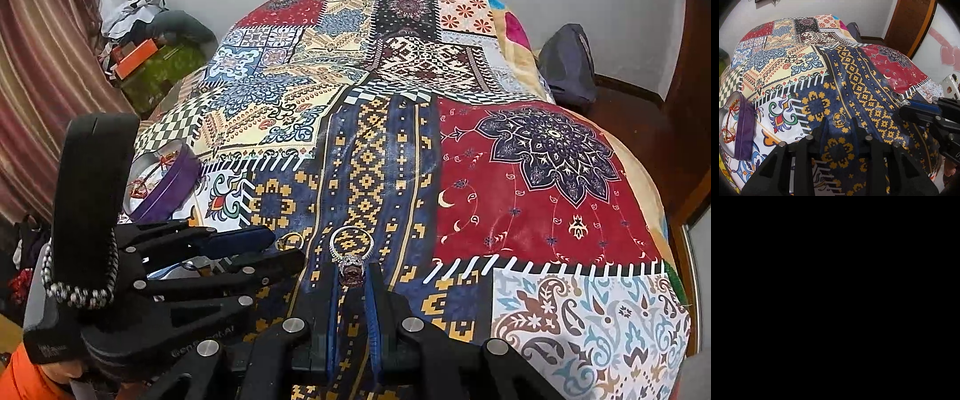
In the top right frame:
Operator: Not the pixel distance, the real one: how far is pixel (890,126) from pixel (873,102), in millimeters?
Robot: The straight-line distance between pixel (890,126) and pixel (873,102) is 44 millimeters.
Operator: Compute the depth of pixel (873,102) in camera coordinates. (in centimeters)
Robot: The camera sees pixel (873,102) at a depth of 13.3 centimeters.
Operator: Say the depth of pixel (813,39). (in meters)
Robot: Along the camera's viewing axis, pixel (813,39) is 0.377 meters out.
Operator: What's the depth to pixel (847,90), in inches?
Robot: Pixel (847,90) lies at roughly 5.7 inches from the camera.
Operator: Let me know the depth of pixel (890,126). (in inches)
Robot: In this image, the depth of pixel (890,126) is roughly 4.2 inches.
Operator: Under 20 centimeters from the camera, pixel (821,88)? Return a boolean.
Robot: true
